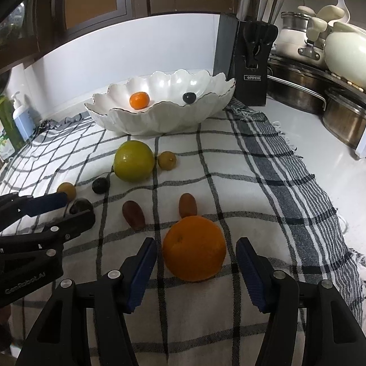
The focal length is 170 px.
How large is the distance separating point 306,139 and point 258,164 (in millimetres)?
142

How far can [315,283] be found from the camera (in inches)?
3.73

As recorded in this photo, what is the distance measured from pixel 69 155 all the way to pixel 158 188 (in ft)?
0.703

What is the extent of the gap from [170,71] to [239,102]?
241mm

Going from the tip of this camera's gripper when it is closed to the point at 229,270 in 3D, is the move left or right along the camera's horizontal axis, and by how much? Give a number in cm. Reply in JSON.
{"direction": "right", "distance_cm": 2.4}

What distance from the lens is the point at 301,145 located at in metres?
0.230

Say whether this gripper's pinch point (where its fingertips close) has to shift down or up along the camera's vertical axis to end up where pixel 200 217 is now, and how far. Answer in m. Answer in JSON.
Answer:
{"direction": "up", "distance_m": 0.020}

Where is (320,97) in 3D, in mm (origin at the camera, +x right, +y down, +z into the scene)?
(300, -200, 262)

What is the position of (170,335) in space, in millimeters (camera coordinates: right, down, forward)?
(-12, 107, 87)

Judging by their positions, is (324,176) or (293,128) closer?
(324,176)

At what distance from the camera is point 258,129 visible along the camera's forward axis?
0.265 m

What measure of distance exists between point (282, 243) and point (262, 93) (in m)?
0.337

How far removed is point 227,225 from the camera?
0.487ft

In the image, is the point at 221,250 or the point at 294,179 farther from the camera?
the point at 294,179

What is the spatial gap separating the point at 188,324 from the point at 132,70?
545 millimetres

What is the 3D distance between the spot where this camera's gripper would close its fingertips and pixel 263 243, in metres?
0.058

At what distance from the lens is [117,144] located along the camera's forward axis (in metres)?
0.270

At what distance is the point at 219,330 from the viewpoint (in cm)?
8.7

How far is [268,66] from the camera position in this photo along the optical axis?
34.0cm

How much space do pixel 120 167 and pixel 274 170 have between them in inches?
7.07

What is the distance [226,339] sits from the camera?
81 mm

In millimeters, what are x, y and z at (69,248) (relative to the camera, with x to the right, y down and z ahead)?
(-121, 65, 144)

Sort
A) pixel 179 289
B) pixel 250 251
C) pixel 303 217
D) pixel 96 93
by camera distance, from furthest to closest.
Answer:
pixel 96 93
pixel 303 217
pixel 179 289
pixel 250 251

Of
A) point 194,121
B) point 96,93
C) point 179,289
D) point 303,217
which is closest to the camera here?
point 179,289

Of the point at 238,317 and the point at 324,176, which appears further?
the point at 324,176

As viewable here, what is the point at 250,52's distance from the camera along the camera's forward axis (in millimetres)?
254

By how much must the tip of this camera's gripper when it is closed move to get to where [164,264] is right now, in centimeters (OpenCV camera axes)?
(-2.8, 2.1, 0.3)
